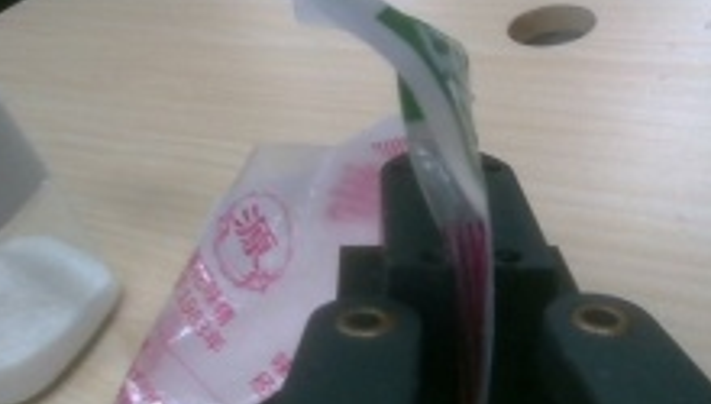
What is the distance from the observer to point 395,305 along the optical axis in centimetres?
7.6

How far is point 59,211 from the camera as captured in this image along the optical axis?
0.274 metres

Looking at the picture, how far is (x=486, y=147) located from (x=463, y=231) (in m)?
0.249

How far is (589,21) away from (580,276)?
0.204 m

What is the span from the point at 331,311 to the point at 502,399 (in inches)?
0.93

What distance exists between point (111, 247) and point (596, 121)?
0.771ft

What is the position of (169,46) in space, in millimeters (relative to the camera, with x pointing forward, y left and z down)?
(505, 134, -113)

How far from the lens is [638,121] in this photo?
0.312 meters

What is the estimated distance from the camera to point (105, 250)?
0.339 metres

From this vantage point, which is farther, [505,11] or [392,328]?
[505,11]

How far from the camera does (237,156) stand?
37.2 cm

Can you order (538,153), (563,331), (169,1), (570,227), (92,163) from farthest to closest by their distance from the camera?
(169,1)
(92,163)
(538,153)
(570,227)
(563,331)

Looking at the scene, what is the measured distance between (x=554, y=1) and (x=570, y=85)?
0.310ft

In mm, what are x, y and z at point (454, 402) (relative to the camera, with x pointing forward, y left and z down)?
(83, -12, 23)

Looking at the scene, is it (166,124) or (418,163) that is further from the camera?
(166,124)

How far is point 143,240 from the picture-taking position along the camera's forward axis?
0.337 m

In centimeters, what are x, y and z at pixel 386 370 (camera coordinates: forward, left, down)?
(6.6, -0.3, 1.5)

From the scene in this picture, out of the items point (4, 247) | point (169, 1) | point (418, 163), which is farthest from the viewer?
point (169, 1)

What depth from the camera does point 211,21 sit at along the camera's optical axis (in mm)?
521

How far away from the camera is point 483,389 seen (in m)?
0.079

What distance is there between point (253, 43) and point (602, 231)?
0.289 meters

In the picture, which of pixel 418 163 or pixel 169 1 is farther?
pixel 169 1

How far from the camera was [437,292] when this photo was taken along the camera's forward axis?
82 millimetres
